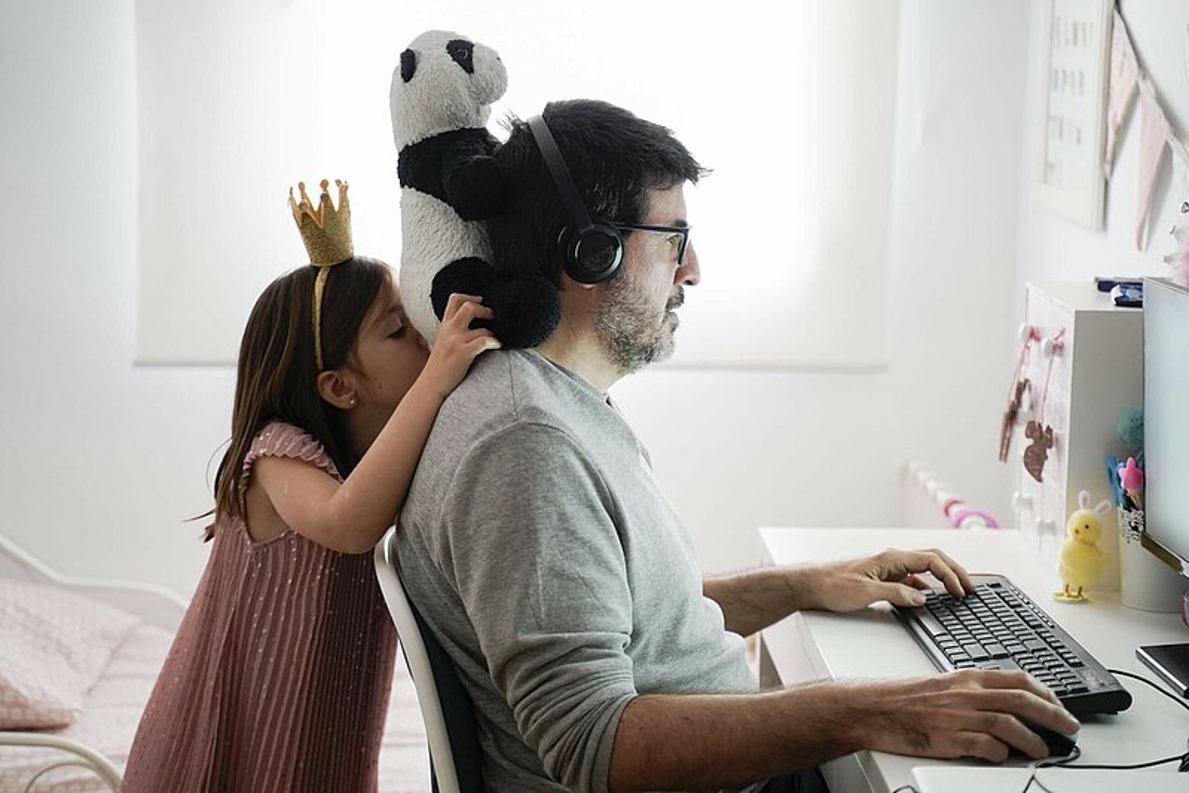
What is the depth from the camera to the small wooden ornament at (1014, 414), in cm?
195.0
